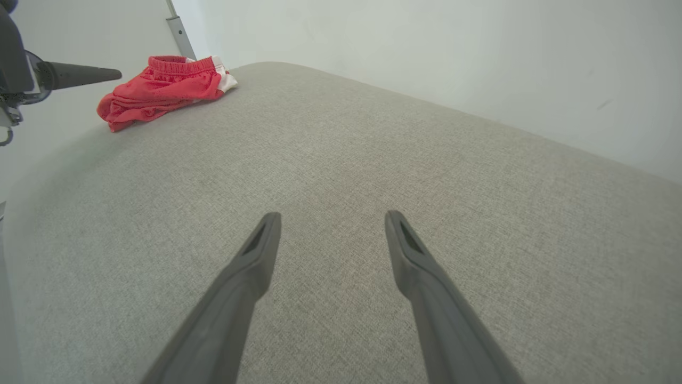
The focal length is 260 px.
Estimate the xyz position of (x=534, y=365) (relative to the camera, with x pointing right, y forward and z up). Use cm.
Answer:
(9.5, 12.5, -7.6)

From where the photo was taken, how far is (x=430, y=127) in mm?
282

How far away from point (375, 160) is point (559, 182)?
15.5 centimetres

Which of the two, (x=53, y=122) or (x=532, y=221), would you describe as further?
(x=53, y=122)

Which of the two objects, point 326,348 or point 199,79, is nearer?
point 326,348

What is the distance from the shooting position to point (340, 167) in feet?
0.779

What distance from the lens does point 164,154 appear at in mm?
286

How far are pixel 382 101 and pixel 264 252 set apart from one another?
0.302 m

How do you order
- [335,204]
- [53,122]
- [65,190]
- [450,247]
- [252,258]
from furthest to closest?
[53,122] → [65,190] → [335,204] → [450,247] → [252,258]

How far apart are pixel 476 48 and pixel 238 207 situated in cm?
43.1

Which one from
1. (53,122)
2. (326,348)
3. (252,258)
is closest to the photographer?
(252,258)

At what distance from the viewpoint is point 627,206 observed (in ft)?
0.628

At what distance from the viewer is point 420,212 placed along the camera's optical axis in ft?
0.644

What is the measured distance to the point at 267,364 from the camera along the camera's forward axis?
141 millimetres

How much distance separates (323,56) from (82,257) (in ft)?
1.965

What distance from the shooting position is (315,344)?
0.143 m

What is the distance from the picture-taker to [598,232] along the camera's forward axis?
175 mm

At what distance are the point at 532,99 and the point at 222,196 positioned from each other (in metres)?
0.453

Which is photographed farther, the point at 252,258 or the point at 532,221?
the point at 532,221

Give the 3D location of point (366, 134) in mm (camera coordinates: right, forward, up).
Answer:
(25, 273, 81)

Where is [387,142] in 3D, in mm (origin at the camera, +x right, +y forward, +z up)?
(45, 262, 70)

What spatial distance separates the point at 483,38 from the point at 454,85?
0.079 meters

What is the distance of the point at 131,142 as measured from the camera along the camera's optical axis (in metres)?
0.320
